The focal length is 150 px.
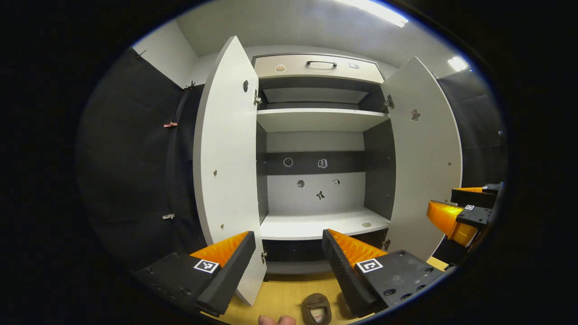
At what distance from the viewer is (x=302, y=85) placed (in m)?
0.528

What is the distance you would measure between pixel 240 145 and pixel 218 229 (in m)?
0.206

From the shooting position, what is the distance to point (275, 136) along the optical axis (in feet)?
2.276

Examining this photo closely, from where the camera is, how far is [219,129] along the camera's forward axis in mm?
210

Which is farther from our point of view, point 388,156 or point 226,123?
point 388,156

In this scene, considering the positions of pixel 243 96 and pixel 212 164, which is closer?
pixel 212 164

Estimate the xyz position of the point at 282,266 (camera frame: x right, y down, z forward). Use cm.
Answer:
(-2.6, 45.3, 43.1)

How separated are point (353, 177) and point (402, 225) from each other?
394 mm

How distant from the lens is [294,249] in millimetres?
565

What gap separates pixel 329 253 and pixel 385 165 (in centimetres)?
51.9

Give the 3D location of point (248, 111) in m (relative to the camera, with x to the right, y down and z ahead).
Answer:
(-0.109, -0.163, 0.359)

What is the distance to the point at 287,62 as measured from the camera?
45.7cm

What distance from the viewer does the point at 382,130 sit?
492 mm

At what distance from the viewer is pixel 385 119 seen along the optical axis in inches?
17.76

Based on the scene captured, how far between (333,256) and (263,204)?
50.8cm

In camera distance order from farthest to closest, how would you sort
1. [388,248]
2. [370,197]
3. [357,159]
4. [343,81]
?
[357,159], [370,197], [343,81], [388,248]

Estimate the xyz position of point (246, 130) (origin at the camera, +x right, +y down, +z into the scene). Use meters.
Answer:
(-0.107, -0.098, 0.348)

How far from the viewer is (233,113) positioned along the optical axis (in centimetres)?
26.3

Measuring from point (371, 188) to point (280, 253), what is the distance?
1.776 feet

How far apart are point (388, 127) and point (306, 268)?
690 mm

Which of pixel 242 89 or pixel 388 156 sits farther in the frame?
pixel 388 156

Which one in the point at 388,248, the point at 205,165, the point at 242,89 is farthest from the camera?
the point at 388,248

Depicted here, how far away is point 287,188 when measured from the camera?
2.247 ft
